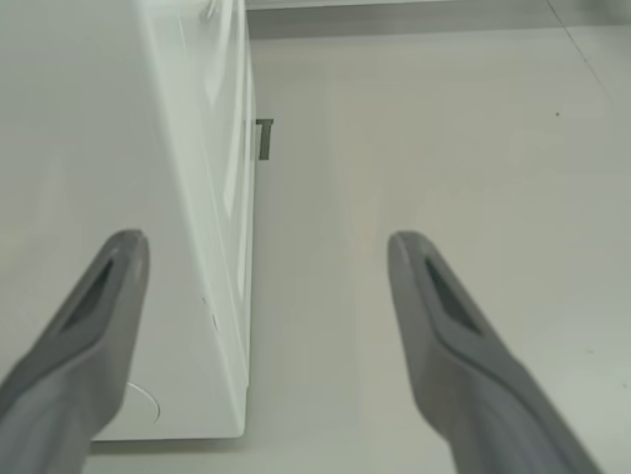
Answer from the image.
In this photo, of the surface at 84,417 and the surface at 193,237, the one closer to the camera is the surface at 84,417.
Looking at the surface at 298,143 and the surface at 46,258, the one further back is the surface at 298,143.
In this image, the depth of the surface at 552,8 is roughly 95.1 cm.
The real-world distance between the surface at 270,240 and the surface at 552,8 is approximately 62.0 cm.
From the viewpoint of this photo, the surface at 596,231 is 62.9 cm away.
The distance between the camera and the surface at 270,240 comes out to 62.5 cm.
